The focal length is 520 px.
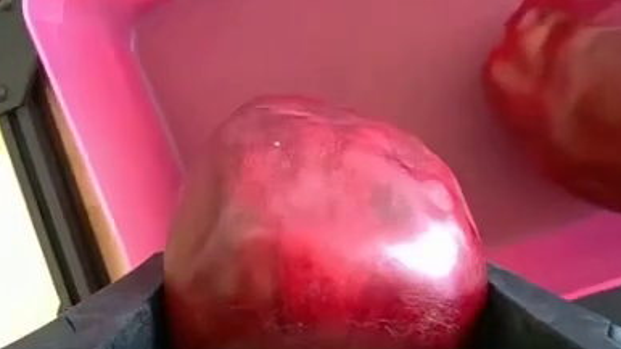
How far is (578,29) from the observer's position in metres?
0.179

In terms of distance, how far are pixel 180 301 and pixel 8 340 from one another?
0.262 metres

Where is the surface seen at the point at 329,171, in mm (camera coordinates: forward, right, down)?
(85, 3, 0)

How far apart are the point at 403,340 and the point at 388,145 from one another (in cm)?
3.3

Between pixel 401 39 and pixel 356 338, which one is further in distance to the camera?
pixel 401 39

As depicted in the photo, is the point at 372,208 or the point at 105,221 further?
the point at 105,221

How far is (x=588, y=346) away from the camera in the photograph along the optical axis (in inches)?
2.70

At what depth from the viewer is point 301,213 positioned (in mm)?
81

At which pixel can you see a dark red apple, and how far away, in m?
[316, 275], 0.078 m

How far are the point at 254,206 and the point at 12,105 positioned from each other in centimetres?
23.2

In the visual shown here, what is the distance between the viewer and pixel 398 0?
9.19 inches

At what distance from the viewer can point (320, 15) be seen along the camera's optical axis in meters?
0.239

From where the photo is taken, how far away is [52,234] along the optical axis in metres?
0.269

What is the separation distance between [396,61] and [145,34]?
0.122m

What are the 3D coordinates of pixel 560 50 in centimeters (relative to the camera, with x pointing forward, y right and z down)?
(18.2, 8.4, -4.1)

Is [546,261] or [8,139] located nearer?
[546,261]

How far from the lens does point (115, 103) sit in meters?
0.231

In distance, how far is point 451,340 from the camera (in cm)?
8.5
